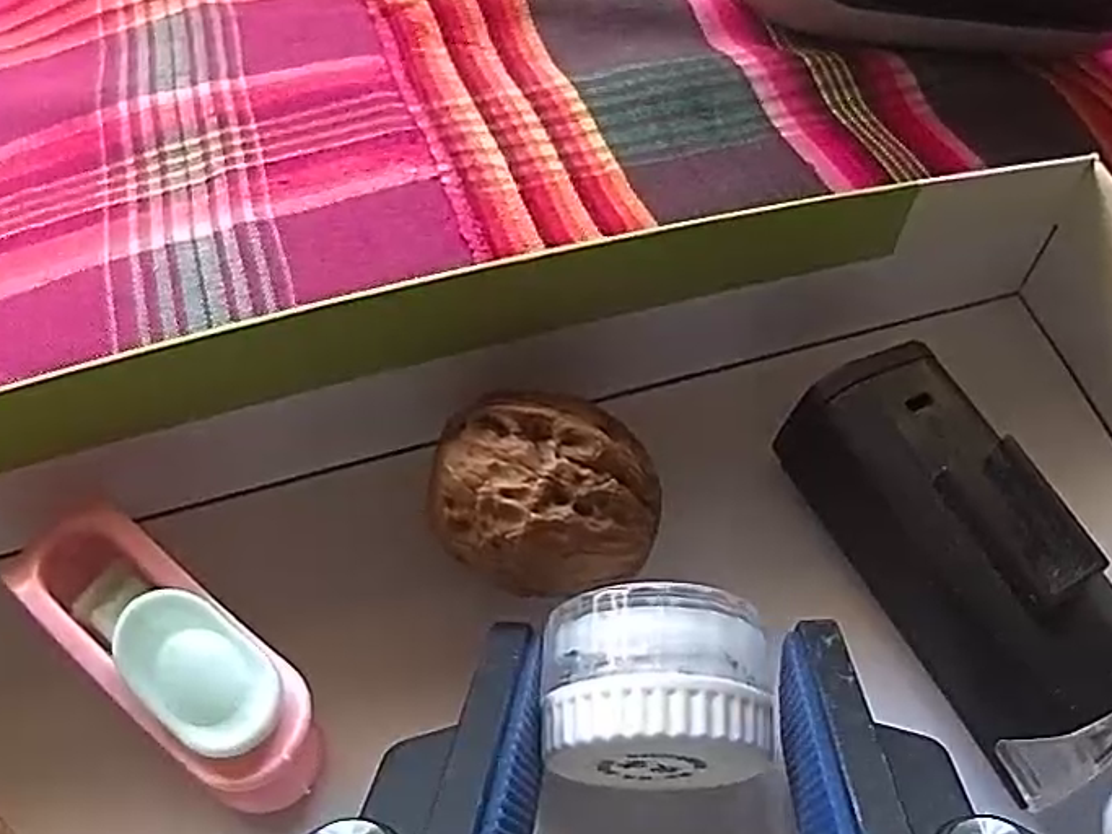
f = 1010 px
<question>If you stood in front of the camera looking at it, would the black flashlight seen at (971, 562) be on your right?</question>
<answer>No</answer>
<question>Would nudging the camera rightward bring the black flashlight seen at (971, 562) closer to the middle of the view?</question>
<answer>Yes</answer>
